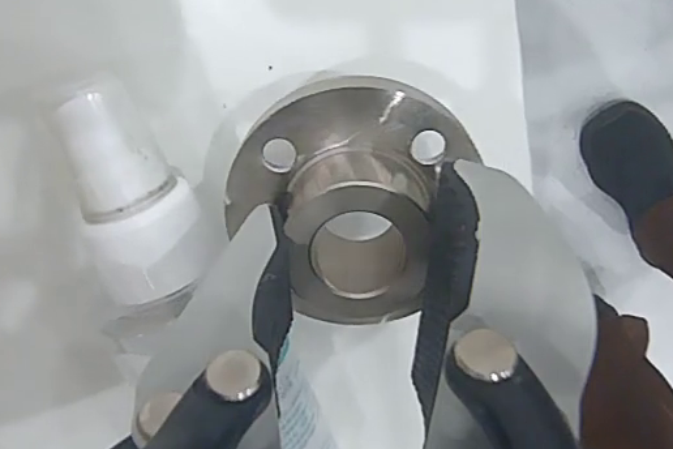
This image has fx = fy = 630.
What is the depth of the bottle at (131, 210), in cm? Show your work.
Actual span ≈ 2.5 cm
Edges: (82, 224), (193, 193)
Span in pixels = sqrt((193 - 82)^2 + (224 - 193)^2) = 115 px
Depth = focal length * actual span / span in pixels = 630 * 2.5 / 115 = 13.7 cm
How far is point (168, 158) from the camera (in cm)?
15.1
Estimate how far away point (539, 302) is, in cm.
9.8
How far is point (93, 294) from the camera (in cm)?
16.7
